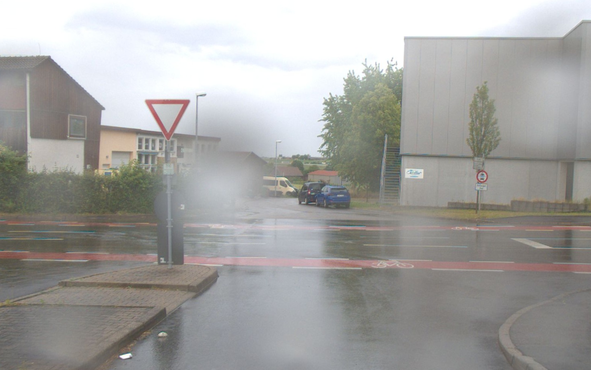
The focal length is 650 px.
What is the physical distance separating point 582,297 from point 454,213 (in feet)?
77.3

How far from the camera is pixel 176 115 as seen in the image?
12.0 m

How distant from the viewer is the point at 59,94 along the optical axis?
4048 cm

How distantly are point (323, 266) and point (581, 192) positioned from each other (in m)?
27.6

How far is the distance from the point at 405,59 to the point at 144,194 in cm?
2033

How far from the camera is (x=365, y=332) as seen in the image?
7.47m

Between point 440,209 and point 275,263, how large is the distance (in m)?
23.6

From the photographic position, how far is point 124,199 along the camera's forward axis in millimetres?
31565

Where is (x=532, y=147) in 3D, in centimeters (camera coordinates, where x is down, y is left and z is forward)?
(-233, -1536, 4214)

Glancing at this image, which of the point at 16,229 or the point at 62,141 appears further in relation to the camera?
the point at 62,141

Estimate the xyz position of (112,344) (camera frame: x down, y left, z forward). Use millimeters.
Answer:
(1444, 1735, 6157)

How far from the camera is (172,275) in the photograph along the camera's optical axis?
1148cm

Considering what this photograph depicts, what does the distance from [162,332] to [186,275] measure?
14.5 feet

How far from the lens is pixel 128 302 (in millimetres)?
8985

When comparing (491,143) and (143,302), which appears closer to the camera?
(143,302)

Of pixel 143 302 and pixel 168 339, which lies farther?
pixel 143 302

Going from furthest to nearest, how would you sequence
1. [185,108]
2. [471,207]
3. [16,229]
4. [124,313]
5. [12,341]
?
1. [471,207]
2. [16,229]
3. [185,108]
4. [124,313]
5. [12,341]

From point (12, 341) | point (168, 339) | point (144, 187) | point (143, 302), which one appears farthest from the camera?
point (144, 187)

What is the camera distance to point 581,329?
7.28m

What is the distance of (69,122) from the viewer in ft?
136

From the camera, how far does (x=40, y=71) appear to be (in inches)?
1521

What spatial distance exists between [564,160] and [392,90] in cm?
3398

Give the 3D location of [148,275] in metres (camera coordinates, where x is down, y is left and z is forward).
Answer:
(1.53, 2.60, 11.47)
